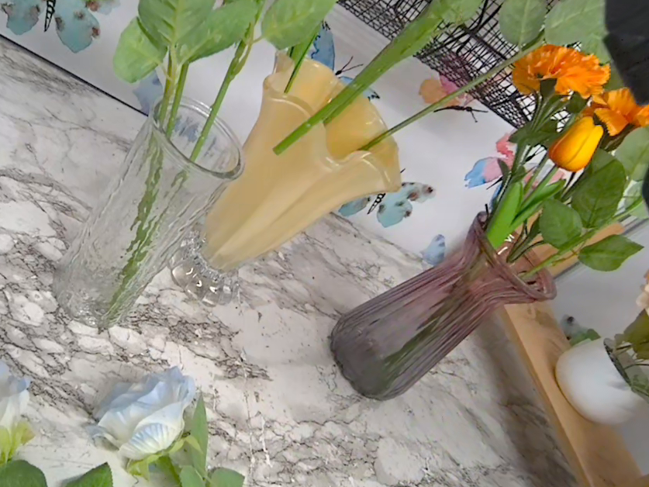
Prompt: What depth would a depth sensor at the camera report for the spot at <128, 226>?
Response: 36.2 cm

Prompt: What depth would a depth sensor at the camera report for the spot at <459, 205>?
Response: 93.3 cm

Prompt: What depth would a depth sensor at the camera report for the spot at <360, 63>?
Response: 72.1 cm

